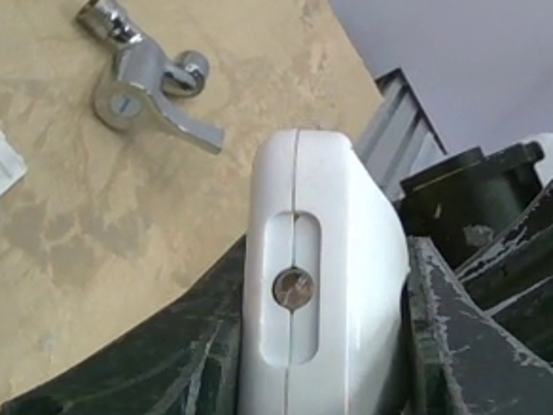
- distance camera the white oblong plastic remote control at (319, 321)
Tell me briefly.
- Depth: 10.3cm.
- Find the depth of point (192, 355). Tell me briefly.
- 9.2cm or so.
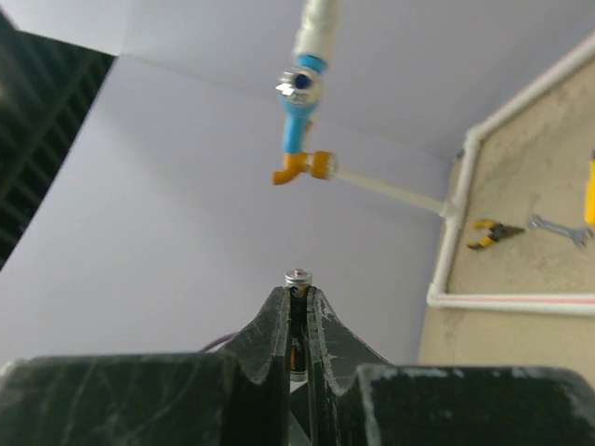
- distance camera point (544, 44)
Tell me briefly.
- Depth: 68.6cm.
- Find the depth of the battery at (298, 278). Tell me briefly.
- 14.2cm or so.
